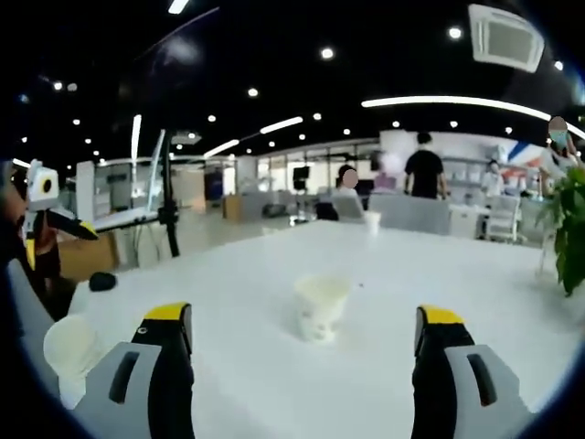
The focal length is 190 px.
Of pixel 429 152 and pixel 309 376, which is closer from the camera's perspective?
pixel 309 376

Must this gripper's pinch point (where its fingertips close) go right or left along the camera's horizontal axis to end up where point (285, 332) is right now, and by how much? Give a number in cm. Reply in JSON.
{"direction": "left", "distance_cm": 3.5}

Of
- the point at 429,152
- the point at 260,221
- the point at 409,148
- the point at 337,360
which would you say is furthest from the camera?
the point at 260,221

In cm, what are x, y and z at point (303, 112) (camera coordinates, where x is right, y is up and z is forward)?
(7.5, 287.1, 454.6)

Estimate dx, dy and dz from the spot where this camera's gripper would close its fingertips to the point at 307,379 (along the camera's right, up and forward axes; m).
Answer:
(-0.004, -0.131, 0.048)

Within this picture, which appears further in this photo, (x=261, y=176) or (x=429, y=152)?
(x=261, y=176)

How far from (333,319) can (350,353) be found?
0.062m

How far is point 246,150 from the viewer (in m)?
6.275

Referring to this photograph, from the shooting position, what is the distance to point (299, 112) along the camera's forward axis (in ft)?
14.767

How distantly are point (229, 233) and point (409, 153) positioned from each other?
529.2cm

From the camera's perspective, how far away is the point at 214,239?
404.2cm

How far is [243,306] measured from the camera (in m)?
0.332

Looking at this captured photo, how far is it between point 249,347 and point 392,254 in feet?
1.763

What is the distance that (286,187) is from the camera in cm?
671.2

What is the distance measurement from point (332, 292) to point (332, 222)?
3.187 ft

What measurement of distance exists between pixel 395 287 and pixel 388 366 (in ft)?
0.764

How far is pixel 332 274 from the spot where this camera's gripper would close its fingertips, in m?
0.362

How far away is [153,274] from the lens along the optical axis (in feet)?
1.346

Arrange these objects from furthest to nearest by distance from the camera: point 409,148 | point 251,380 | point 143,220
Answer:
point 409,148 > point 143,220 > point 251,380

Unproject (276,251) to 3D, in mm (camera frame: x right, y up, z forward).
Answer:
(-83, -101, 653)

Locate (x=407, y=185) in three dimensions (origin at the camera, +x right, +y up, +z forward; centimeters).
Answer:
(142.0, 49.7, 230.3)

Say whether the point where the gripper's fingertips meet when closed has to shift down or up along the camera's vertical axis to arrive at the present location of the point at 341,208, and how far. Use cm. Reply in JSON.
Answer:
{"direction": "up", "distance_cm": 24.5}

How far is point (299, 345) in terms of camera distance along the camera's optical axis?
0.238 metres

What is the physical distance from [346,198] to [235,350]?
2299mm

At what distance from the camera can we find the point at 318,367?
0.195 m

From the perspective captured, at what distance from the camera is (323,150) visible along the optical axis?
6.490 m

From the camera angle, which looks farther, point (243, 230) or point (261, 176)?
point (261, 176)
